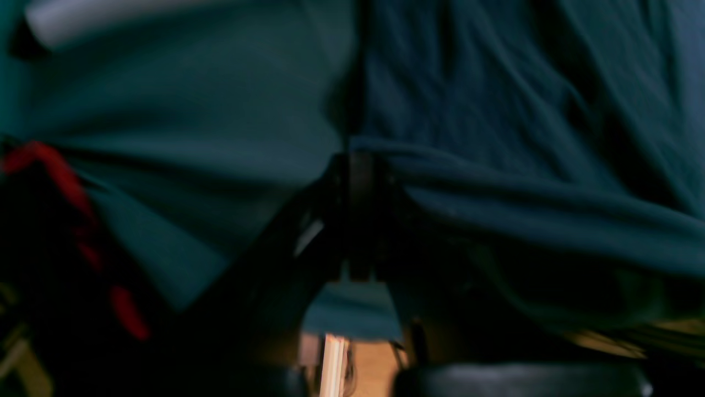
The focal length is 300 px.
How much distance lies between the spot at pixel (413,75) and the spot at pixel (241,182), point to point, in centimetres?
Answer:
11.3 cm
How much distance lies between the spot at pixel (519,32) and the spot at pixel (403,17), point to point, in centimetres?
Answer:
8.8 cm
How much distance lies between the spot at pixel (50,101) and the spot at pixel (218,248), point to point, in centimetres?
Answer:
8.9 cm
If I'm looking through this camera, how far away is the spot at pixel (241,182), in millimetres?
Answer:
142 mm
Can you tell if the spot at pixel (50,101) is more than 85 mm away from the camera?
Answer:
yes
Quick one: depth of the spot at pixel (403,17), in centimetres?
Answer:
17.4 cm
